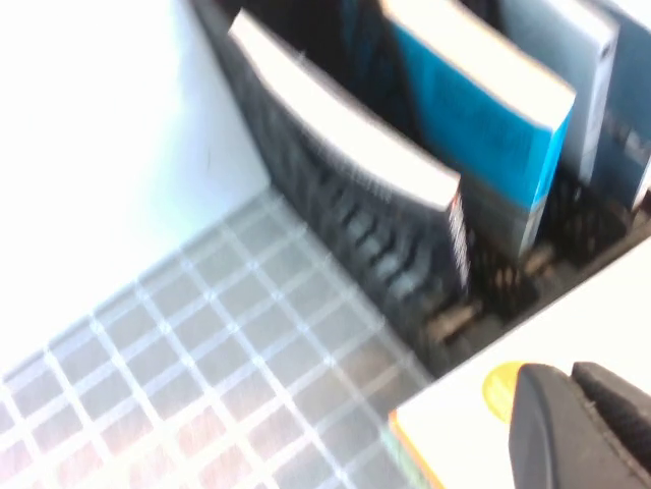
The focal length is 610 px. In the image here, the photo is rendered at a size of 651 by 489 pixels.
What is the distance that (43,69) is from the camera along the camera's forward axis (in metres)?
0.38

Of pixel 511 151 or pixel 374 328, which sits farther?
pixel 374 328

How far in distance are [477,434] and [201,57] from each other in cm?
33.4

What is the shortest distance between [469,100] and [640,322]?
0.21 m

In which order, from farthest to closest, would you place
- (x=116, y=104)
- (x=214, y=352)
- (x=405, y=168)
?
(x=214, y=352), (x=116, y=104), (x=405, y=168)

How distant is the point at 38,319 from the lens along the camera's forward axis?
555mm

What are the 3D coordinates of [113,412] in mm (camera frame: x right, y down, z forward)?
(-185, 142, 550)

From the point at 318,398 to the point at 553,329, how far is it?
20.2 cm

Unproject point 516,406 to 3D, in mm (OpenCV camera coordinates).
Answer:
(35, 28, 112)

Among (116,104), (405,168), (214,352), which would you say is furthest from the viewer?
(214,352)

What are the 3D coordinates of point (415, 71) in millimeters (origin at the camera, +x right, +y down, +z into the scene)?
(60, -116, 396)

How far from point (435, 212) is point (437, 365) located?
0.22 m

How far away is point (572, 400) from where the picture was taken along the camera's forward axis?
9.4 cm

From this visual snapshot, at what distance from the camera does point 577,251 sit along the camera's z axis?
505 millimetres

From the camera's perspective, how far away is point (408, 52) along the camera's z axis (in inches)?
15.16

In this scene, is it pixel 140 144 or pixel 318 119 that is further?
pixel 140 144

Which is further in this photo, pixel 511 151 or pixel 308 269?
pixel 308 269

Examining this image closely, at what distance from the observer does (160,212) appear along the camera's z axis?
1.821 feet

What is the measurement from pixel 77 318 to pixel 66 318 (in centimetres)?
1.3

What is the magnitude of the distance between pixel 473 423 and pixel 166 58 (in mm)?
333

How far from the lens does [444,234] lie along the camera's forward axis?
338 millimetres

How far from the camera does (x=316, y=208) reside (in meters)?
0.50

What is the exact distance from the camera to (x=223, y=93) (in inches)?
19.51
